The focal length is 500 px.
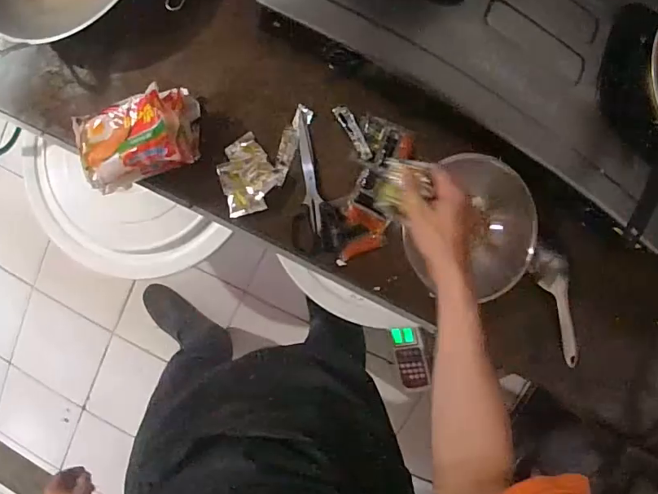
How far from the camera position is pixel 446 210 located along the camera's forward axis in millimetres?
534

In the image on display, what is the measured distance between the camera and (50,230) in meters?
0.913

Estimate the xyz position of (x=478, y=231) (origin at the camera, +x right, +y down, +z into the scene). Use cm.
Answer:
(22.0, -2.2, 70.9)

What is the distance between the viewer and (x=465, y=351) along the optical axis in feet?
1.614

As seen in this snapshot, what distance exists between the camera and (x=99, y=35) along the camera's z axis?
0.646 metres

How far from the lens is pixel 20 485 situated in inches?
57.27

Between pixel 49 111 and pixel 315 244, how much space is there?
18.20 inches

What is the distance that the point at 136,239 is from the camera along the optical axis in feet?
2.977

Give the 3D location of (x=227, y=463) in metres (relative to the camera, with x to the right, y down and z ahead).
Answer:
(-0.099, 0.228, 0.482)

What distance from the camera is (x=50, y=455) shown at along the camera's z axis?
4.715 ft

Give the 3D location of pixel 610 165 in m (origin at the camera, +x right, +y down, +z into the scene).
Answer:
(0.408, -0.112, 0.625)

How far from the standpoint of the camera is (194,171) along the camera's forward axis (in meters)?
0.683

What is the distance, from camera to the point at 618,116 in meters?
0.606
